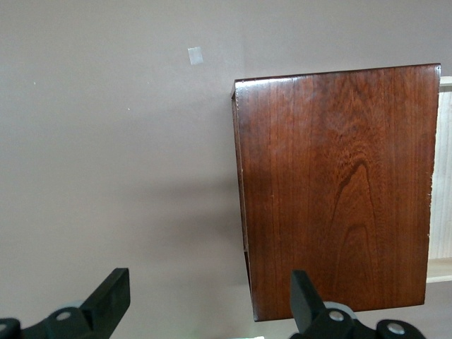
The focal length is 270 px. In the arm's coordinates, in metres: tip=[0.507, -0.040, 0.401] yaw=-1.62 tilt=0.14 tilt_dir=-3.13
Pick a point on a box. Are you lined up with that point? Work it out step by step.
Box: at (340, 183)
Spot straight below the gripper: (221, 157)
Error right in the picture ≈ 0.160 m
Error up in the picture ≈ -0.002 m
Picture right, in the arm's axes = (cos(yaw), sin(yaw)) = (cos(-1.62), sin(-1.62)) = (-0.049, -0.999)
Picture up, in the arm's axes = (-sin(yaw), cos(yaw)) = (0.999, -0.049)
Move = error right × picture right + error up × picture up = 0.160 × (-0.049, -0.999) + (-0.002) × (0.999, -0.049) = (-0.010, -0.160) m
Goal = tip + move = (0.507, -0.040) + (-0.010, -0.160) = (0.497, -0.200) m
Length of the move = √((-0.010)² + (-0.160)²) = 0.160 m
Lined up (within 0.02 m)? 0.160 ≥ 0.02, so no
